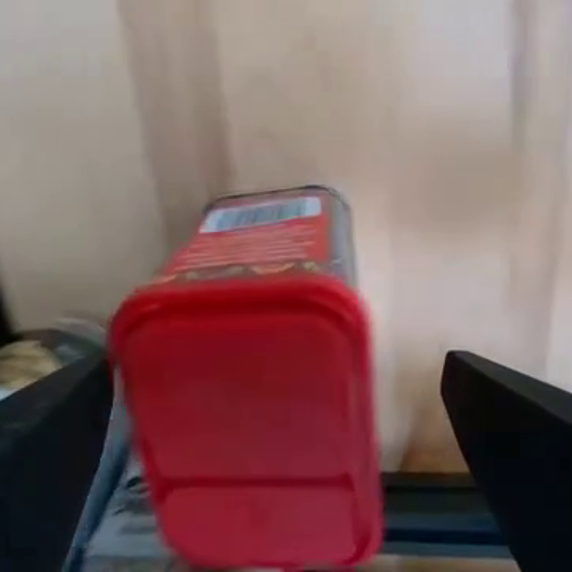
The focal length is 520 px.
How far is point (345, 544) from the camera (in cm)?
10.6
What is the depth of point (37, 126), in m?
0.166
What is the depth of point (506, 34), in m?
0.133
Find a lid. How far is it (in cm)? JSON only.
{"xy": [242, 351], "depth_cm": 9.2}
